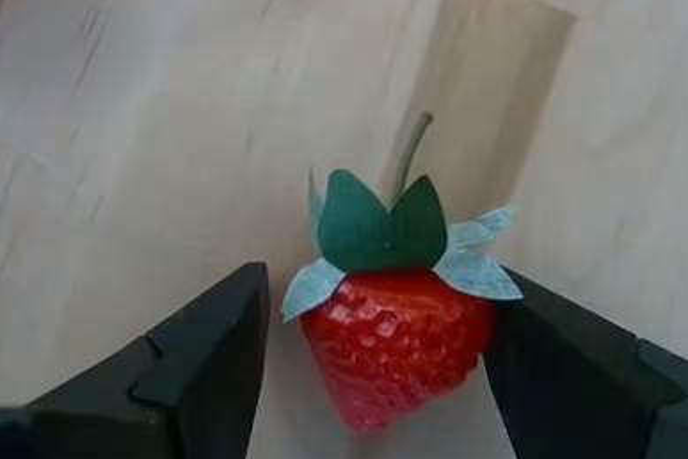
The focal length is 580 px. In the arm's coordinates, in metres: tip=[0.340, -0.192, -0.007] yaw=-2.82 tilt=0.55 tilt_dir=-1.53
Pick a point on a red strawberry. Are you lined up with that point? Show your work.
Red strawberry: at (399, 333)
Spot straight below the gripper: (383, 294)
Error right in the picture ≈ -0.002 m
Error up in the picture ≈ -0.007 m
Picture right, in the arm's axes = (cos(yaw), sin(yaw)) = (cos(-2.82), sin(-2.82)) = (-0.949, -0.316)
Picture up, in the arm's axes = (-sin(yaw), cos(yaw)) = (0.316, -0.949)
Move = error right · picture right + error up · picture up = -0.002 · (-0.949, -0.316) + (-0.007) · (0.316, -0.949) = (0.000, 0.007) m
Target = tip + move = (0.340, -0.192) + (0.000, 0.007) = (0.340, -0.185) m
Distance to move = √(0.000² + 0.007²) = 0.007 m
Lined up (within 0.02 m)? 0.007 < 0.02, so yes
